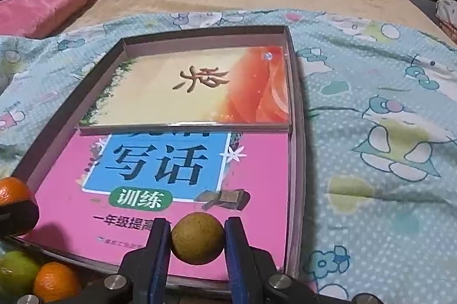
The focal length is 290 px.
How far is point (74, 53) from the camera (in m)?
0.424
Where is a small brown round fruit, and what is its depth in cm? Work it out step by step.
Position in the image: (198, 239)
Edges: (198, 211), (198, 264)
Apparent size = 264 - 211 = 53 px
Actual size ≈ 2.1 cm
Depth = focal length × actual size / apparent size = 290 × 2.1 / 53 = 11.5 cm
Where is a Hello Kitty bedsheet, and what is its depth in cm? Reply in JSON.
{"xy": [434, 208], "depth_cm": 15.4}
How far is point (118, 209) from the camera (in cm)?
20.4
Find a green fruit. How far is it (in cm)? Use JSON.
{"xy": [14, 271], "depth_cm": 15.1}
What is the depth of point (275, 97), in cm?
24.8
